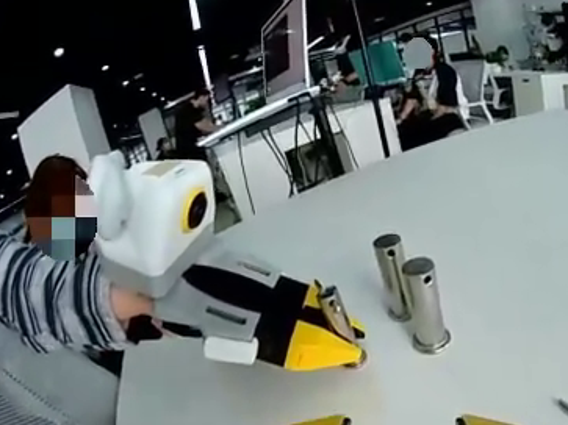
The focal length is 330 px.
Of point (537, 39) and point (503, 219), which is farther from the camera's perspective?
point (537, 39)

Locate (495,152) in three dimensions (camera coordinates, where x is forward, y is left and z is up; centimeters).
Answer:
(51.0, -37.2, 12.6)

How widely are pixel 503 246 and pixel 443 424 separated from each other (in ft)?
0.64

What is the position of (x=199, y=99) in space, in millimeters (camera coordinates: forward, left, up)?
(4063, 1166, 1473)

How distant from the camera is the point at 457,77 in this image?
207.8 cm

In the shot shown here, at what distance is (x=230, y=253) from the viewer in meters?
0.24

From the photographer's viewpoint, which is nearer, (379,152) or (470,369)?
(470,369)

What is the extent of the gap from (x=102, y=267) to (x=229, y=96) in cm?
477.6

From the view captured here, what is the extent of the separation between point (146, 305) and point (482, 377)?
212 millimetres

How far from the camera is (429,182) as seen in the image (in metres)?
0.47

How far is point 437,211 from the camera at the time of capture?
373 mm

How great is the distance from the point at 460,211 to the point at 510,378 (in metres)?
0.24

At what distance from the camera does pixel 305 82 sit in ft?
2.13

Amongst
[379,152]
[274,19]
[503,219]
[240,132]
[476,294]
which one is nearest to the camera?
[476,294]

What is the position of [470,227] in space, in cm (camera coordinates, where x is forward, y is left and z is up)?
(31.4, -19.7, -1.1)

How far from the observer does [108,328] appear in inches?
7.78

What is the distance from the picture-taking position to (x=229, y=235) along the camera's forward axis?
22.30 inches

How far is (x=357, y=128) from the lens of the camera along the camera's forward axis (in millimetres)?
2105

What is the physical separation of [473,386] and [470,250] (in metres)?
0.16

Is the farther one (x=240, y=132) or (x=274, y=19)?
(x=274, y=19)

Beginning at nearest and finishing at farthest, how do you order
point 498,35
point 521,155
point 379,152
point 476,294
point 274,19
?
point 476,294 → point 521,155 → point 274,19 → point 379,152 → point 498,35

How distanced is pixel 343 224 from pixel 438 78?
2.21 meters

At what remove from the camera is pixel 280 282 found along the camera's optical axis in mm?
229
